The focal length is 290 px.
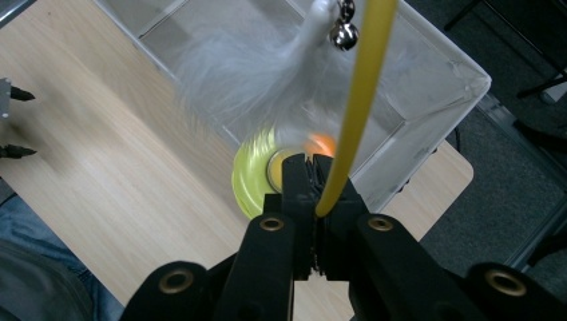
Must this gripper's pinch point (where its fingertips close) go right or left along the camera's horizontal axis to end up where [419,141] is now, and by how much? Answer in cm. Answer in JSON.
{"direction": "right", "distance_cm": 17.6}

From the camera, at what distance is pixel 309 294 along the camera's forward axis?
0.491 m

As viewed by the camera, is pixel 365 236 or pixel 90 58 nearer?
pixel 365 236

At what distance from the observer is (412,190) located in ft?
1.710

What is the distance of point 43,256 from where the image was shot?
1.651ft

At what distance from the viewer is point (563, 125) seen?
4.058ft

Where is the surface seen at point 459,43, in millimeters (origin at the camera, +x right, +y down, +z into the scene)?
(770, -510, 1259)

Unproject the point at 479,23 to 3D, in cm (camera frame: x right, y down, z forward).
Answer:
(86.5, -60.3, 127.0)

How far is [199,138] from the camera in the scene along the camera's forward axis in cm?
51.1

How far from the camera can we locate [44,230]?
50.6 cm

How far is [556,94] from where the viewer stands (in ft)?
4.024

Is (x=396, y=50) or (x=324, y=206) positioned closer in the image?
(x=324, y=206)

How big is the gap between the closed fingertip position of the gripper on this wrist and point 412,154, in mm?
304

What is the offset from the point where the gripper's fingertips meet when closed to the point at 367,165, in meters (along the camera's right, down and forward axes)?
(0.141, 0.002, 0.405)

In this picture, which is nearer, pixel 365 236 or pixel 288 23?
pixel 365 236

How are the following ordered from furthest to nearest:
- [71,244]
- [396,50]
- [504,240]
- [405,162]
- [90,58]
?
1. [504,240]
2. [90,58]
3. [71,244]
4. [396,50]
5. [405,162]

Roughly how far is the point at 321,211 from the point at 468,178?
555mm

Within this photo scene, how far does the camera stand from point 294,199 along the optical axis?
3.35 inches

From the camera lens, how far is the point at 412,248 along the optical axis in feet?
0.209

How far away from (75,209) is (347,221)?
55.3cm

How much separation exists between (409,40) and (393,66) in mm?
65

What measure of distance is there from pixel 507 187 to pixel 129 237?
1386mm

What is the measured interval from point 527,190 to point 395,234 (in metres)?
1.507

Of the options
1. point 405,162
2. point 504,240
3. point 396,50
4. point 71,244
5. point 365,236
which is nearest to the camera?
point 365,236

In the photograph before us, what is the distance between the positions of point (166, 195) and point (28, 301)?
0.830 feet

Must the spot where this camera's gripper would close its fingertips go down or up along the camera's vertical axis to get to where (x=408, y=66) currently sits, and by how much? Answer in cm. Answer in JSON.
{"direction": "up", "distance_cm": 14.8}

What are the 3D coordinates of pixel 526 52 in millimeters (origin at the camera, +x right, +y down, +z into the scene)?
(1067, -471, 1266)
